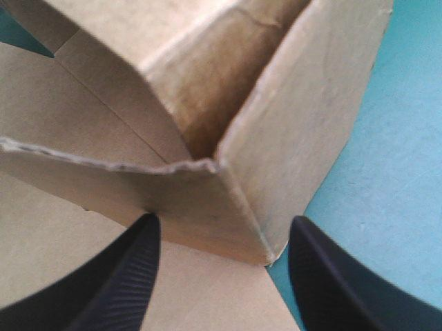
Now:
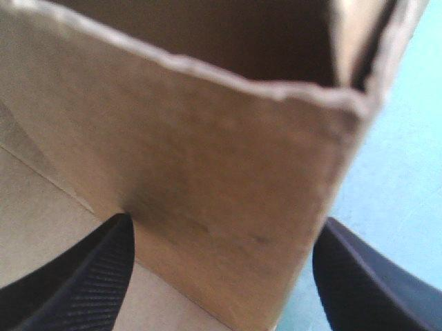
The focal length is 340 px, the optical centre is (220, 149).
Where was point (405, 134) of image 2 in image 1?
out of view
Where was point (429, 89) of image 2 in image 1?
out of view
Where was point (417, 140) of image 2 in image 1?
out of view
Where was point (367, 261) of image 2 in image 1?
on the gripper
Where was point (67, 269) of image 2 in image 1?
on the gripper
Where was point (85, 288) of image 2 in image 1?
on the gripper
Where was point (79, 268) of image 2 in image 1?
on the gripper
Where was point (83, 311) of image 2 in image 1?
on the gripper
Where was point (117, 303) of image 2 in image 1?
on the gripper
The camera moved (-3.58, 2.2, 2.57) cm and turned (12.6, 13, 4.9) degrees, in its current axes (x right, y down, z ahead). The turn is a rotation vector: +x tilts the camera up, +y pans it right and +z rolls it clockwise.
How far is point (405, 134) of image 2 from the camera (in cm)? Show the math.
Same point in image 1: out of view, so can't triangulate
Estimated depth: about 24.4 cm
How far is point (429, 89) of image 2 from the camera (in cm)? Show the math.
Same point in image 1: out of view, so can't triangulate
Estimated depth: about 26.2 cm
